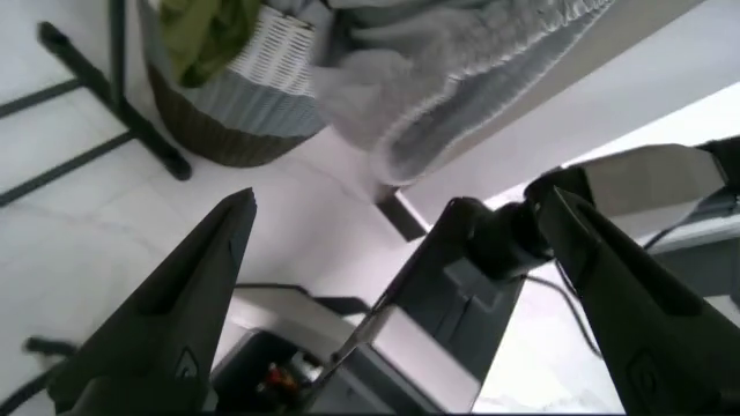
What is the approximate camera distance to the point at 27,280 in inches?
25.14

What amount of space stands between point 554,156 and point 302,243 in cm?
59.4

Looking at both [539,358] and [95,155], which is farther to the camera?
[539,358]

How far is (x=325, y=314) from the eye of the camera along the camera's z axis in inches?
25.40

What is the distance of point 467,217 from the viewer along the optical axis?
0.51 m

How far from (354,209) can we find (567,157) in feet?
1.80

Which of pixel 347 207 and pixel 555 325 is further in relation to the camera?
pixel 555 325

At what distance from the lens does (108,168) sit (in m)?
0.76

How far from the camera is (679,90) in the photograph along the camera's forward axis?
55.6 centimetres

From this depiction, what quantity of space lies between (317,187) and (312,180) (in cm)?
2.2

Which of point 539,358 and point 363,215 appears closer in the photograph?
point 363,215

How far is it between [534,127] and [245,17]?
53.2 cm

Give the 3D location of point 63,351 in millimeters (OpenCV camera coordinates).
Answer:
(-450, 212, 552)

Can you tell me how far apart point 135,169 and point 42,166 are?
15.2 centimetres

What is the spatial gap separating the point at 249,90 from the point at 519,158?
1.750 ft

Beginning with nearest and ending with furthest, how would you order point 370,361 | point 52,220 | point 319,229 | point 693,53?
1. point 370,361
2. point 693,53
3. point 52,220
4. point 319,229

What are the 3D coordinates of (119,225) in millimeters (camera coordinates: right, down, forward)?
(-489, 34, 739)

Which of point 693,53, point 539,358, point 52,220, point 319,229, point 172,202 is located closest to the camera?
point 693,53

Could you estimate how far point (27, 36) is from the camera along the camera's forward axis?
757 mm

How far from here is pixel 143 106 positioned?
81.8cm

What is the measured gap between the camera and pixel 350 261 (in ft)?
3.27

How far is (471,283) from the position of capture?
47.8 centimetres

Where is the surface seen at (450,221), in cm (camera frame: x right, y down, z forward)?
(11.1, 1.6, 50.3)
